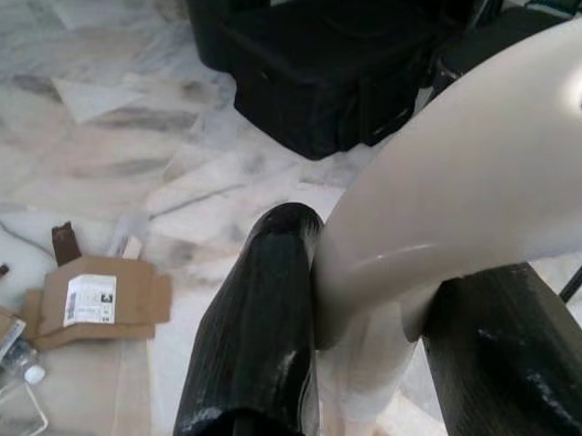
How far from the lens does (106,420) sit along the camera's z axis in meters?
0.73

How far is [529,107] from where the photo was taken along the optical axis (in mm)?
79

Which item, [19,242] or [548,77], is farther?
[19,242]

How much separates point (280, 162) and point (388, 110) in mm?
303

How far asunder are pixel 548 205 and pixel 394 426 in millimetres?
740

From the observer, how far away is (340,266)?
6.8cm

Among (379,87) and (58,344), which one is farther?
(379,87)

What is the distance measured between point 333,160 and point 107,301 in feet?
1.97

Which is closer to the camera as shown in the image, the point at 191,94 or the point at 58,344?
the point at 58,344

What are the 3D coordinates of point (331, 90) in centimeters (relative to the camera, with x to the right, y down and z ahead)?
(8.4, -26.5, 93.0)

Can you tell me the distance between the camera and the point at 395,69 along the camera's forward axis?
103.3 centimetres

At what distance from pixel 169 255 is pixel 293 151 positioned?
1.320ft

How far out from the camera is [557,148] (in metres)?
0.07

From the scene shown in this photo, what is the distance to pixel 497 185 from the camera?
0.08 m

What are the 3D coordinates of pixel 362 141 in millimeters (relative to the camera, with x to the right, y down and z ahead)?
(179, -192, 1119)

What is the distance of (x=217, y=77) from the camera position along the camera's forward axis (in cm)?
131.7

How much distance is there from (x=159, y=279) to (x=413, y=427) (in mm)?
529

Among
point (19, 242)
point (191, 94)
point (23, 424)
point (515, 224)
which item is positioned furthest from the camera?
point (191, 94)

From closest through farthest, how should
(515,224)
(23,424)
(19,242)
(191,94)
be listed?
(515,224) < (23,424) < (19,242) < (191,94)

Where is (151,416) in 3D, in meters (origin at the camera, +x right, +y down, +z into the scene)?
(-0.229, 0.327, 0.736)

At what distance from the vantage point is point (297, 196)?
102.1 centimetres

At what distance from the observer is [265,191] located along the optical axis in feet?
3.39

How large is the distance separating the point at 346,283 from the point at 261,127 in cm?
112.3
